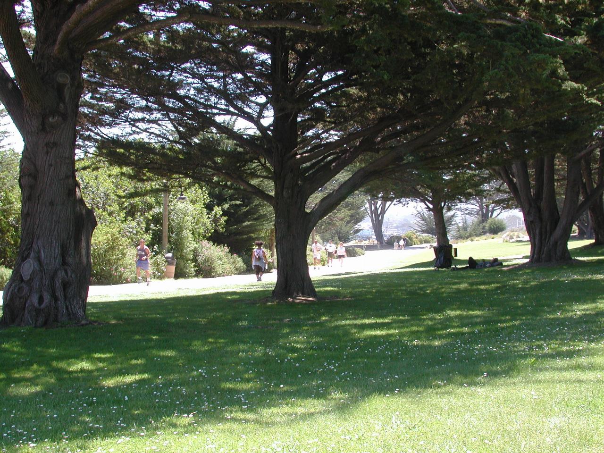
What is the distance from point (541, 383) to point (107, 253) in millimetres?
20990

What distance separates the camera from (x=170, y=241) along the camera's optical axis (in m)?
28.9

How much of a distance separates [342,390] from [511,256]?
31248 millimetres

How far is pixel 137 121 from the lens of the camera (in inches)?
540

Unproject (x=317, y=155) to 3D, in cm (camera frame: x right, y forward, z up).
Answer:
(35, 1338, 157)

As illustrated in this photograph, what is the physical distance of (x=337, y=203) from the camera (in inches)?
541

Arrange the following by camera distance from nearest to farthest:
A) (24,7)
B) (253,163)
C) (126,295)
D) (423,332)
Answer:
(423,332), (24,7), (253,163), (126,295)

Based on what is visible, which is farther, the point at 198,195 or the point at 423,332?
the point at 198,195

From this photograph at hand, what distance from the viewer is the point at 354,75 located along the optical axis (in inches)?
506

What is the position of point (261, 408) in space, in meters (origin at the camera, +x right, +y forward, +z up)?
(-0.34, 5.02, -1.52)

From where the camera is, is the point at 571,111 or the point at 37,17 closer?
the point at 37,17

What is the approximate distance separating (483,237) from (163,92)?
68.3m

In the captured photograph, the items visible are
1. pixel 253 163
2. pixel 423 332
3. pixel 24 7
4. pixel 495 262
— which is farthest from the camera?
pixel 495 262

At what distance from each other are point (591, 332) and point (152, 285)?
58.8 feet

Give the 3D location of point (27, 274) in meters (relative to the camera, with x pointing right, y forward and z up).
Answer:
(-4.26, 9.29, -0.75)

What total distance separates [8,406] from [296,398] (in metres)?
2.50

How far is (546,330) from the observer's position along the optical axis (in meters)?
8.73

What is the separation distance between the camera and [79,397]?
18.4 ft

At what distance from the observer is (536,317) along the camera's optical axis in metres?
10.2

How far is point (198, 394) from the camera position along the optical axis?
18.5 feet

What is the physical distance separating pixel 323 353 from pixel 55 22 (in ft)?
22.2

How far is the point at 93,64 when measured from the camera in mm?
12273

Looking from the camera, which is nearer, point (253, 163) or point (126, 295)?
point (253, 163)
